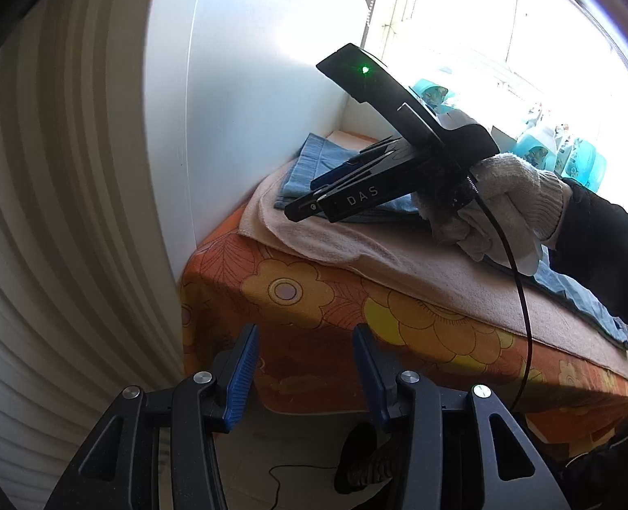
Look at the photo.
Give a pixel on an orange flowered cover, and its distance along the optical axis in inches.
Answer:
column 311, row 303, 6.8 inches
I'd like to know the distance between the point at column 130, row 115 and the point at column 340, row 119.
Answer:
23.5 inches.
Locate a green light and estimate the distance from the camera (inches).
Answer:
column 366, row 69, 5.3 inches
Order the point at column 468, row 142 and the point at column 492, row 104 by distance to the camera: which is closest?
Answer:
The point at column 468, row 142.
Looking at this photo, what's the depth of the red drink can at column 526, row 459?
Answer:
No red drink can visible.
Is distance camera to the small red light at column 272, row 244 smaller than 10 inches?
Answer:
Not in frame.
